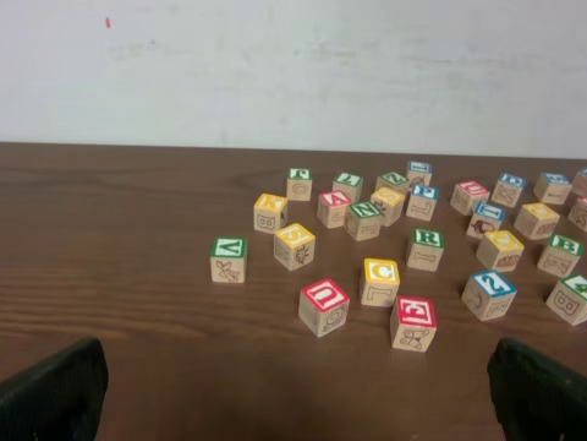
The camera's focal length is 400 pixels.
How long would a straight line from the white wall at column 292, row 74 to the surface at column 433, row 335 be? About 39.7 centimeters.
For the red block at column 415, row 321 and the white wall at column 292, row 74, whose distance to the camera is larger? The white wall is farther.
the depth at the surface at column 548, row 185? 51.1 centimeters from the camera.
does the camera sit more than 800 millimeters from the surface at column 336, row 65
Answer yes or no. no
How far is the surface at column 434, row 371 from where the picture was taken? 30.5 centimeters from the camera.
